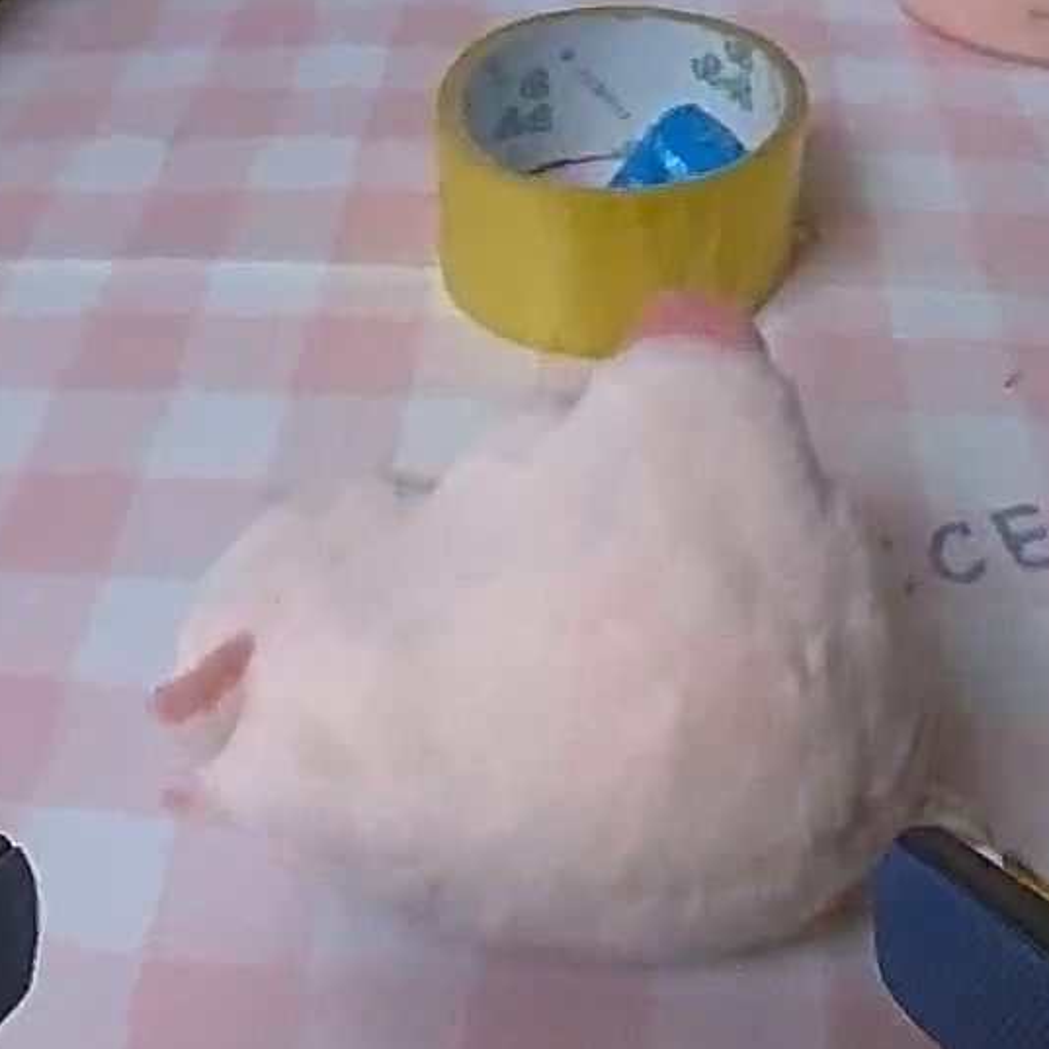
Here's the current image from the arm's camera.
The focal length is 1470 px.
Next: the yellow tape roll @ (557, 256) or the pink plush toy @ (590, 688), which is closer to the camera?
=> The pink plush toy.
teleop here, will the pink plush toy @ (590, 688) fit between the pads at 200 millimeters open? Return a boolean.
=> True
